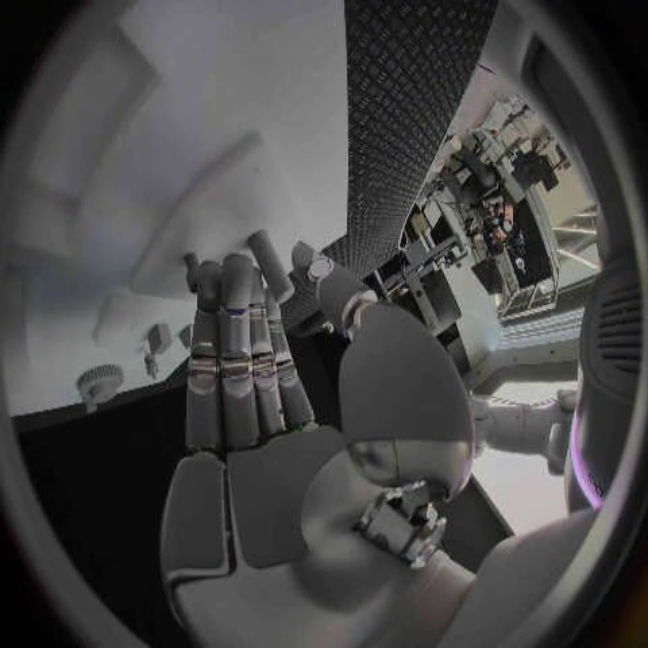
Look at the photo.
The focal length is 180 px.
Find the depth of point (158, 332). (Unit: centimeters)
12.3 cm

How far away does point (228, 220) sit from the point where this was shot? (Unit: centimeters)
9.9 cm

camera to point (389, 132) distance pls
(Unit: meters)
0.108 m

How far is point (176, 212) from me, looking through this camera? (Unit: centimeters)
7.1 cm

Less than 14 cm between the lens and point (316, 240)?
No

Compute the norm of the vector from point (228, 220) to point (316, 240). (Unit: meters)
0.115 m

